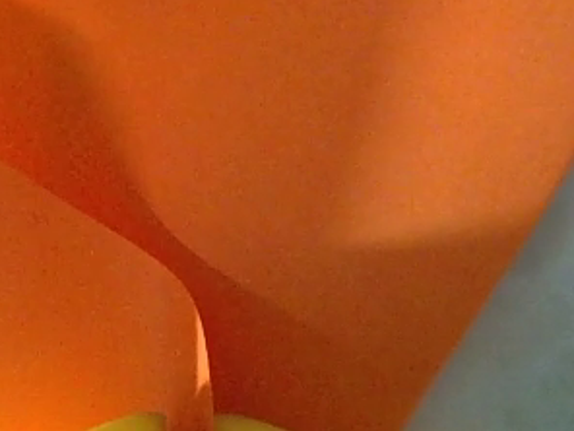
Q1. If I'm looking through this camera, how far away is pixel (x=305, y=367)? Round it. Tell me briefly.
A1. It's 0.10 m away.

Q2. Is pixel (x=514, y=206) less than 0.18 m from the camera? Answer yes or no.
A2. Yes.

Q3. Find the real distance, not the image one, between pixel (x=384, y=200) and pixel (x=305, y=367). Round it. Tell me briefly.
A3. I get 0.02 m.

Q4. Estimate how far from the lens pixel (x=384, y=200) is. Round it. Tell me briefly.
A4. Roughly 0.09 m from the viewpoint.

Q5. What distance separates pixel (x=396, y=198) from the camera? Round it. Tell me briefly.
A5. The camera is 0.09 m from pixel (x=396, y=198).

